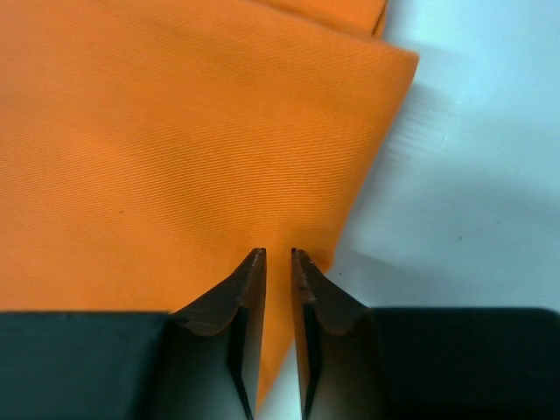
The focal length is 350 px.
Quick one: lateral offset from the jaws to the cloth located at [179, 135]? In mm, please. Leave out the unit. Count right as positive. Answer: -48
Given the gripper's current pointing direction, how far ahead of the fingertips is the cloth? In mm, please. Leave out the unit. Answer: 56
